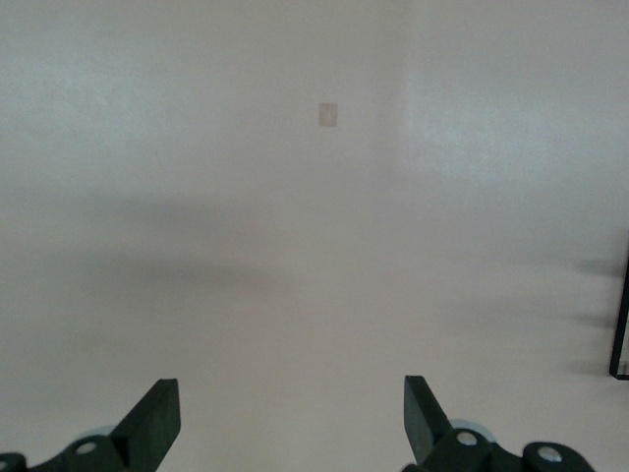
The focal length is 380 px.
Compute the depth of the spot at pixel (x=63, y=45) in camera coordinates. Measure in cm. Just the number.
48.6
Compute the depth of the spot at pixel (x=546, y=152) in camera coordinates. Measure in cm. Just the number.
50.4
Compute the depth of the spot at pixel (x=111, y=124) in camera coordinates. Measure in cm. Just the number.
50.4
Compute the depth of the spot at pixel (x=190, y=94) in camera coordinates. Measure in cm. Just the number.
49.6
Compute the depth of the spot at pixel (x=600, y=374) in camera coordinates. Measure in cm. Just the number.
56.1
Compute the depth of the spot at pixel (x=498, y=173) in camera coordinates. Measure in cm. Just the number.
51.0
